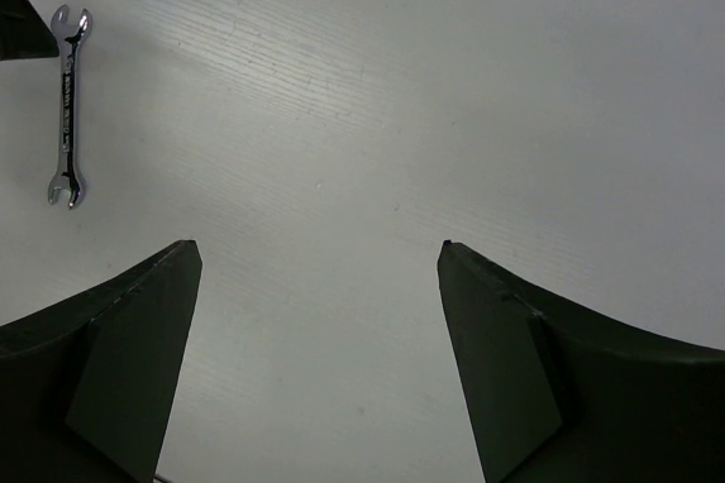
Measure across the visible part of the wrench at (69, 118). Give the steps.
Physical size: about 13.4 cm
Edges: (68, 206), (71, 24)
Apparent size = sqrt((71 - 68)^2 + (206 - 24)^2) = 182 px
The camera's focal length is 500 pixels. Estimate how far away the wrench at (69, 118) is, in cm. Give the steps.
Depth = focal length * physical size / apparent size = 500 * 13.4 / 182 = 36.8 cm
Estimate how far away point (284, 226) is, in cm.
33.2
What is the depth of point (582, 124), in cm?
32.6
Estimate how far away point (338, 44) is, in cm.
34.7
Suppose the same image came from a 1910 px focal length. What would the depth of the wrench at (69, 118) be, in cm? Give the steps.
Depth = focal length * physical size / apparent size = 1910 * 13.4 / 182 = 140.6 cm
